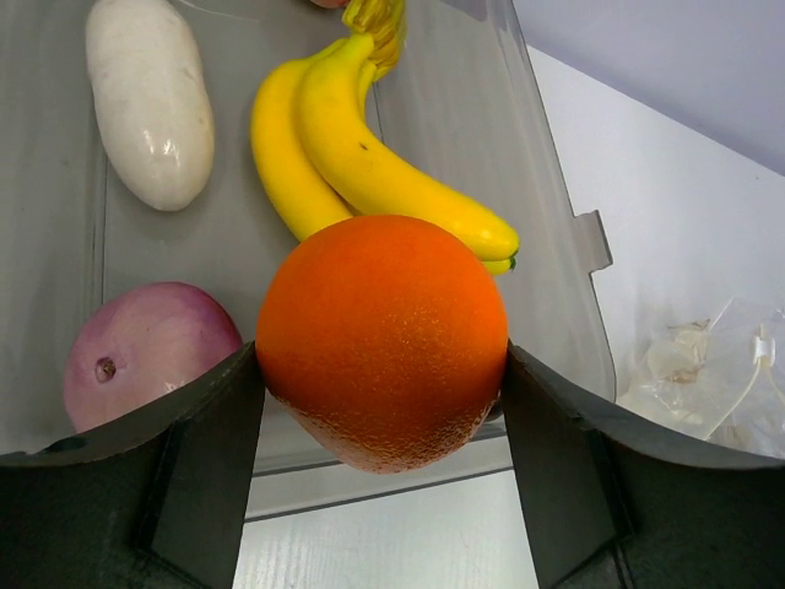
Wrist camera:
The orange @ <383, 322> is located 3.5 cm from the end effector's fingertips.
